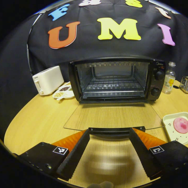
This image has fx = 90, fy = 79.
Straight-line distance, the electric oven seen at (x=116, y=79) to the bottle seen at (x=169, y=81): 28 cm.
Measured from the camera, the door handle seen at (x=116, y=129) is 18 cm away.
The camera is separated from the snack dish seen at (x=64, y=93) by 42 cm.
The electric oven seen at (x=116, y=79) is at a depth of 43 cm.
Ranking the surface at (x=51, y=63) and the toaster seen at (x=48, y=79) by depth, the farther comes out as the surface at (x=51, y=63).
The z-distance from the camera to the bottle seen at (x=169, y=81) is 26 cm.
Between the door handle seen at (x=116, y=129) and the snack dish seen at (x=64, y=93), the distance is 34 cm.
